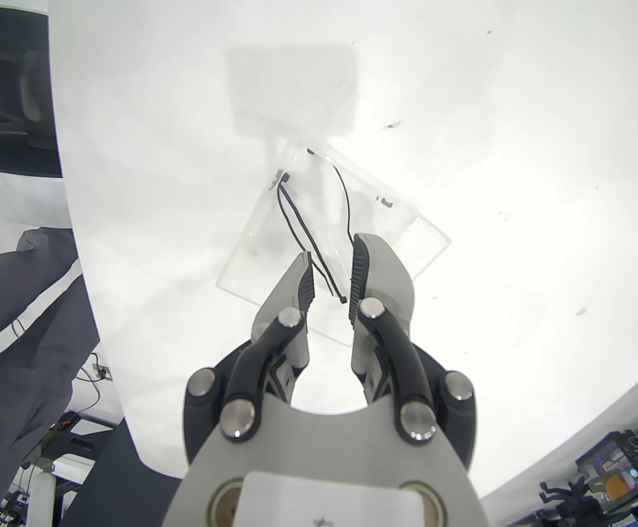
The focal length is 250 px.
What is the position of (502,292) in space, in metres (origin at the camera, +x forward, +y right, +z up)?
(0.188, 0.148, -0.023)

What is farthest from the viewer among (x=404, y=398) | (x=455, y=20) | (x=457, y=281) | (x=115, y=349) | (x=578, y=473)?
(x=578, y=473)

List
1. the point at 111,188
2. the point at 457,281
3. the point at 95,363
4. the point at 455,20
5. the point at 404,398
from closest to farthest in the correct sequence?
the point at 404,398 → the point at 455,20 → the point at 111,188 → the point at 457,281 → the point at 95,363

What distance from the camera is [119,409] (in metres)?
1.462

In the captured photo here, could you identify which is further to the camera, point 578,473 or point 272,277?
point 578,473

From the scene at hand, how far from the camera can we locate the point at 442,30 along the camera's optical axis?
0.356 feet

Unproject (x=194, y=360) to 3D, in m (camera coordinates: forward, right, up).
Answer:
(0.239, -0.118, -0.095)

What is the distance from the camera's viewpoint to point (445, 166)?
5.59 inches

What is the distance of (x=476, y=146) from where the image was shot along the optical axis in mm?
135

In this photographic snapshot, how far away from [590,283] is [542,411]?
193mm

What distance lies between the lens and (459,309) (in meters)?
0.198

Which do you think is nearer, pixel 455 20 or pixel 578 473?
pixel 455 20

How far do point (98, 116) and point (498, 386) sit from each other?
0.402 metres

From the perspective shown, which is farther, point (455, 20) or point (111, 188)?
point (111, 188)

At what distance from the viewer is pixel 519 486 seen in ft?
6.864

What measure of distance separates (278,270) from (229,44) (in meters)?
0.134

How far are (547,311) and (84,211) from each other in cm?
36.6

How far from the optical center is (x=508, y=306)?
195 millimetres

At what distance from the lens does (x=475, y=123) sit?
129 millimetres

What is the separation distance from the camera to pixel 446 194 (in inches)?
5.93

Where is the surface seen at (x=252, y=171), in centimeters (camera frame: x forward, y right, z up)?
(14.6, -3.8, 5.6)

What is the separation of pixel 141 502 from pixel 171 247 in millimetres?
655

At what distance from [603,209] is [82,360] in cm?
103.0
